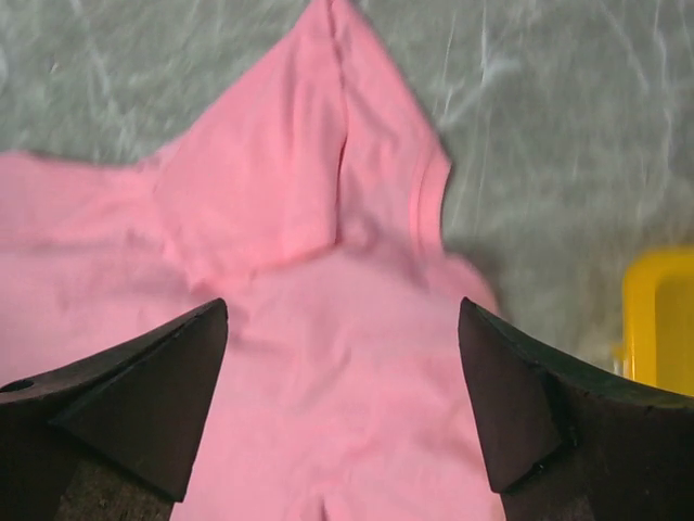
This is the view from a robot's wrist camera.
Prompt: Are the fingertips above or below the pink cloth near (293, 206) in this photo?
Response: Below

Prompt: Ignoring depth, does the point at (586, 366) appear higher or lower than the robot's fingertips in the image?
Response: Lower

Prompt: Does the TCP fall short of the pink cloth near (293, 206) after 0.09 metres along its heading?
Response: Yes

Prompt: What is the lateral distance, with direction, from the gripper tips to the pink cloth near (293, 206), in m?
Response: 0.042 metres to the left

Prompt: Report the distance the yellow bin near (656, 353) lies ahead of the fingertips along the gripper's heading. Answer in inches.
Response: Approx. 0.6 inches

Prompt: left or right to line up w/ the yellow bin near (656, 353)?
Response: Right

